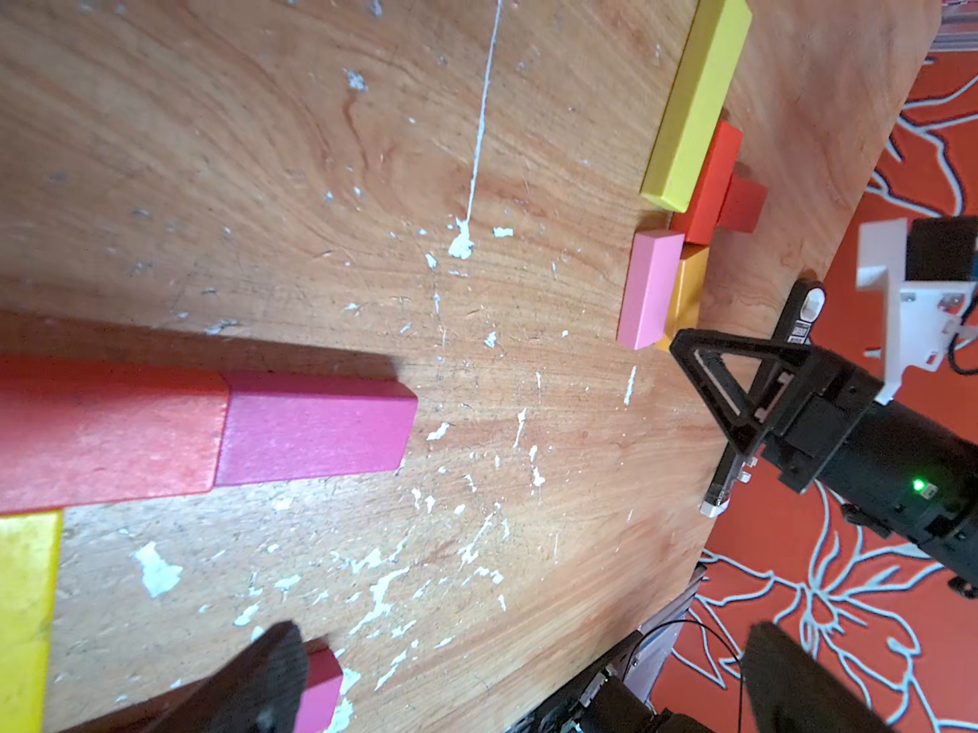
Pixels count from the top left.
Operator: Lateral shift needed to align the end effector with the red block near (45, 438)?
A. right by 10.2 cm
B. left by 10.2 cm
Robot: B. left by 10.2 cm
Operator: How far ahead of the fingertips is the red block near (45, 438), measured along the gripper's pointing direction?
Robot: 1.9 cm
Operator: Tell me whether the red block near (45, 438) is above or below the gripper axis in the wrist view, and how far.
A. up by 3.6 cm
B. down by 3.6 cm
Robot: A. up by 3.6 cm
